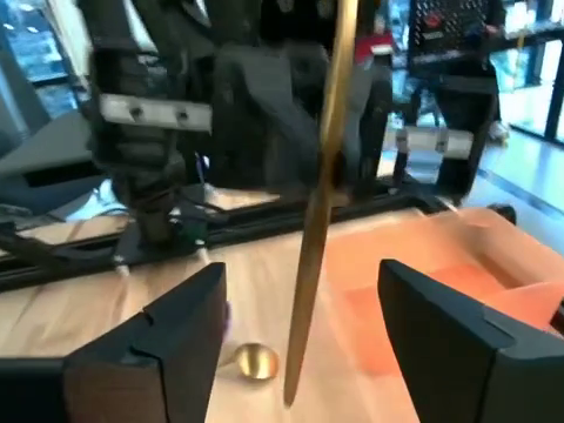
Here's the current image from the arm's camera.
Q: What is the distance between the camera and the surface at (11,64)? Answer in a sentence.
A: The camera sees the surface at (11,64) at a depth of 186.0 cm.
Q: Compute the norm of the vector from the surface at (11,64) to the surface at (421,268). Answer in a sentence.
A: A string stretched from the surface at (11,64) to the surface at (421,268) would measure 223.9 cm.
Q: Checking: how far is the surface at (514,38) from the surface at (347,396)? Answer in a sentence.
A: The segment joining the surface at (514,38) and the surface at (347,396) has a length of 229.7 cm.
Q: Order the surface at (514,38) and the surface at (178,363) by distance to the camera: which is closest? Answer in a sentence.
A: Of the two, the surface at (514,38) and the surface at (178,363), the one nearest the camera is the surface at (178,363).
Q: I wonder if the surface at (282,62) is further away from the camera than the surface at (421,268).
A: No
Q: Can you tell if the surface at (425,45) is closer to the camera than the surface at (347,396)?
A: No
